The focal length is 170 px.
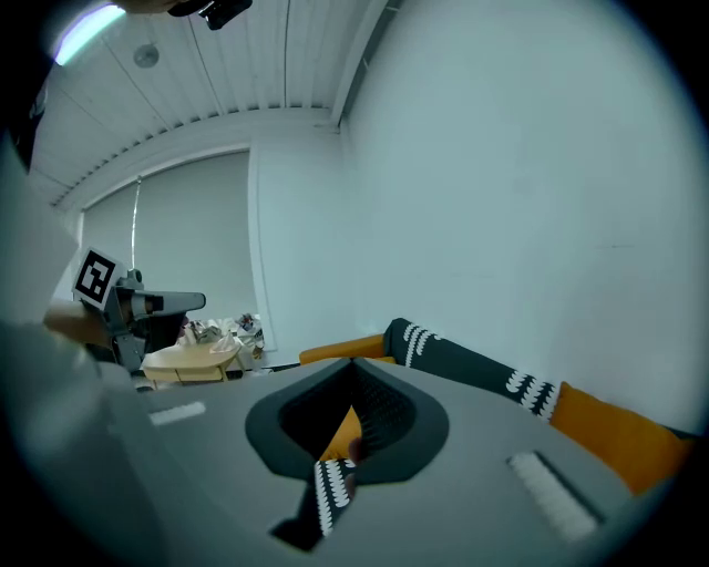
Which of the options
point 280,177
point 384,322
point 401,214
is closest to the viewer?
point 401,214

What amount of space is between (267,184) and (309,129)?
0.845 meters

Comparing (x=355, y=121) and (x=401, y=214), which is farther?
(x=355, y=121)

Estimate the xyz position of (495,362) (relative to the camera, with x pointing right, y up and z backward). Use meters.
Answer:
(0.479, -0.290, -0.429)

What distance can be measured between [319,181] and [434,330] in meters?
1.639

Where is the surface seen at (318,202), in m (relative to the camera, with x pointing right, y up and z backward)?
(-0.345, 0.732, -1.545)

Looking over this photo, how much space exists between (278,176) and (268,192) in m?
0.192

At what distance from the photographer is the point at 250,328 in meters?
1.414

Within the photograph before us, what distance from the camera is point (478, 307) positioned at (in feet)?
1.709

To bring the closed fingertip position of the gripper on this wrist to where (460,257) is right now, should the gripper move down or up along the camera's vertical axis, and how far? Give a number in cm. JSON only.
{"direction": "up", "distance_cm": 12.8}

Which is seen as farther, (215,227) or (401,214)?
(215,227)

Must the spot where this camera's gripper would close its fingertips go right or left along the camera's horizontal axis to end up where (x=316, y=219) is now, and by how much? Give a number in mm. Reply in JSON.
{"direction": "left", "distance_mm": 353}

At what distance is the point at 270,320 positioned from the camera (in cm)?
145.0

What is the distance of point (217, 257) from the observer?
1.403 metres

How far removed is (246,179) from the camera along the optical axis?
4.754ft

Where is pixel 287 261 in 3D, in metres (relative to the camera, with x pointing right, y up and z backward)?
(-0.612, 0.138, -1.485)

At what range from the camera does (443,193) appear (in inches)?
23.91

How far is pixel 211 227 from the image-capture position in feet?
4.500

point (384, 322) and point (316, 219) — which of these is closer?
point (384, 322)

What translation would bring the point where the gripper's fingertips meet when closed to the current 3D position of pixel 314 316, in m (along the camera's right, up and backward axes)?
(-0.372, -0.324, -1.448)

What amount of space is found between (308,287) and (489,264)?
1.388 m

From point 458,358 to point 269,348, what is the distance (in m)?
1.549

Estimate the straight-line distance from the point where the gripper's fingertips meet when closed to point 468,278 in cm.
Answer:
62.8

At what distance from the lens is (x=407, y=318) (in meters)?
0.977

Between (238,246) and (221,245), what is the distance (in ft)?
0.651

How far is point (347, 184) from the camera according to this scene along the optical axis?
159.3 cm

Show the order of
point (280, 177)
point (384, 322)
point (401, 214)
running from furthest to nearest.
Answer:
point (280, 177) → point (384, 322) → point (401, 214)
